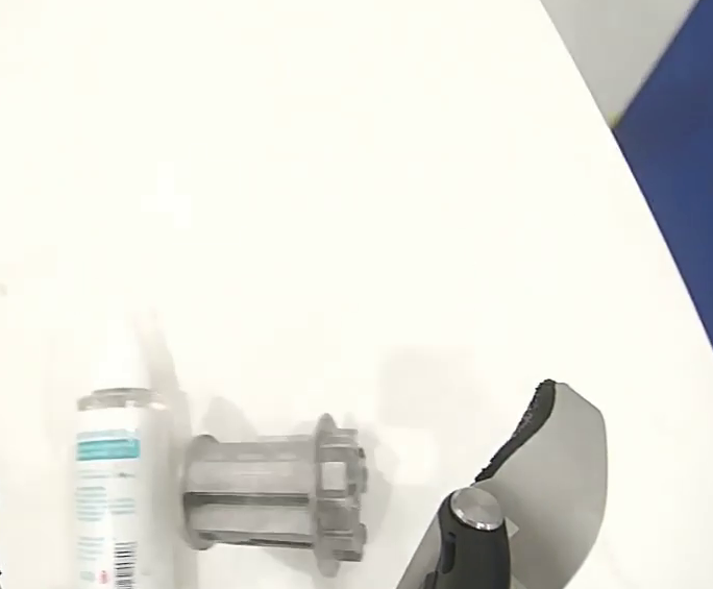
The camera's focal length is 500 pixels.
- the depth at the spot at 668,352 (centimetres)? Return JSON.
- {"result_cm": 22.5}
- Is the spot at 228,54 further back in the scene than the spot at 498,312? Return JSON.
- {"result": true}
- Tell me how far into the scene the spot at 221,310 sits, measured from the camera. [centimetres] Return JSON.
- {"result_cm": 23.7}
- Estimate, in the real 3D scene, the distance from the spot at 346,52 to the spot at 228,54. [centimetres] Return JSON.
- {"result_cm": 6.4}
- What's the length of the vector from the spot at 668,352 to the spot at 241,433 (centimetres)? Return JSON.
- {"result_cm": 18.3}
- Find the depth of the spot at 342,215. [centimetres] Return JSON.
- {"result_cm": 24.9}
- How far is the spot at 498,312 from the spot at 221,310 (centimetres)? Return JSON.
- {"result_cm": 12.6}
- Which sits in front relative to the camera, the spot at 346,52 or the spot at 241,433? Return JSON.
- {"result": "spot at 241,433"}
